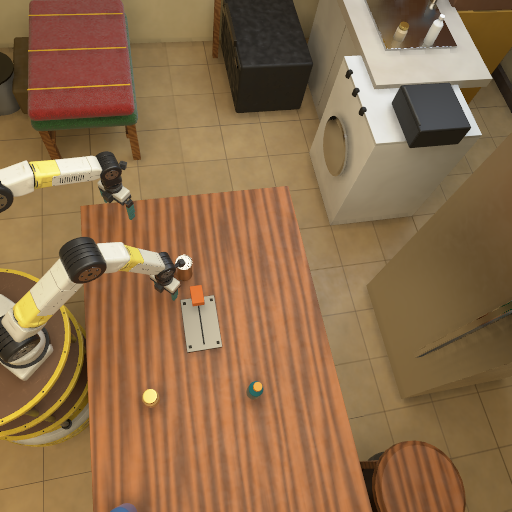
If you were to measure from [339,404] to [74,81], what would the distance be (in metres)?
2.25

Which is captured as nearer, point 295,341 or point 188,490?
point 188,490

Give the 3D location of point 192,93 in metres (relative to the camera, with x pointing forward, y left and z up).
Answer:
(3.351, 0.470, 1.203)

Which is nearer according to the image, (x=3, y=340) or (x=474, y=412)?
(x=3, y=340)

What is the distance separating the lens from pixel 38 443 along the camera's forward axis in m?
2.10

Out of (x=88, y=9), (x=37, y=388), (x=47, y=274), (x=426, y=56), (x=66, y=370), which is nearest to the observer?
(x=47, y=274)

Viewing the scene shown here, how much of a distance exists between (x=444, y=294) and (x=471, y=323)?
273 mm

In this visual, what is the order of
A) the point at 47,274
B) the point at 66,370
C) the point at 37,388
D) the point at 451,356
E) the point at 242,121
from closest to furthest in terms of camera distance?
the point at 47,274 < the point at 37,388 < the point at 66,370 < the point at 451,356 < the point at 242,121

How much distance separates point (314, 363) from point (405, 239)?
154.4 centimetres

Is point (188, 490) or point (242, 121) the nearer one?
point (188, 490)

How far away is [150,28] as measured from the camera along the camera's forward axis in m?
3.40

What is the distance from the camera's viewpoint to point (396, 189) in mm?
2730

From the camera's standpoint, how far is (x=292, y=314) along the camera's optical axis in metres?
1.89

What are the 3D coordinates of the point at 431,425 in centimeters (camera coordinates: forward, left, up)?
(254.3, -98.6, -95.3)

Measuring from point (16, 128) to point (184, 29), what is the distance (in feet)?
4.73

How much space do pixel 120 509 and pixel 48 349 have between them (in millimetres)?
572

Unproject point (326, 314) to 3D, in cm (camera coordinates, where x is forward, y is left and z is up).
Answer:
(274.6, -42.8, -35.5)

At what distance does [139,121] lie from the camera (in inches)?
125.35

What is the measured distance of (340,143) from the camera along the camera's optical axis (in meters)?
2.60

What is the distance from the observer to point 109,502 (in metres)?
1.53

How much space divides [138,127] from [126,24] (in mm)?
654

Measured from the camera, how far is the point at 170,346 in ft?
5.83

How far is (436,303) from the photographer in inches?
83.33
